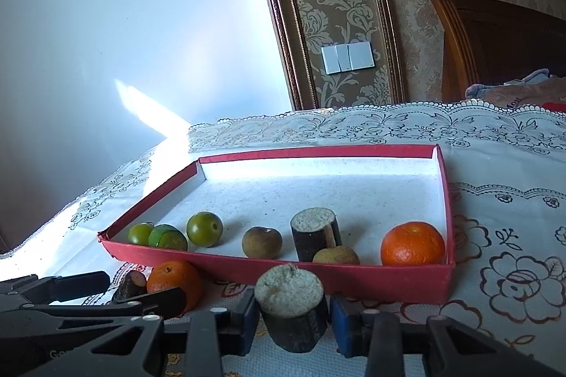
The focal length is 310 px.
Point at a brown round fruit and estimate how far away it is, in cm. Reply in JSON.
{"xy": [262, 242], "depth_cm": 23.4}
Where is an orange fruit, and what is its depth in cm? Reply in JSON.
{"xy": [412, 242], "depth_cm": 18.3}
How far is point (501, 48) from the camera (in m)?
0.939
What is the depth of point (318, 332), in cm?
13.3
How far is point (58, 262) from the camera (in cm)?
32.8
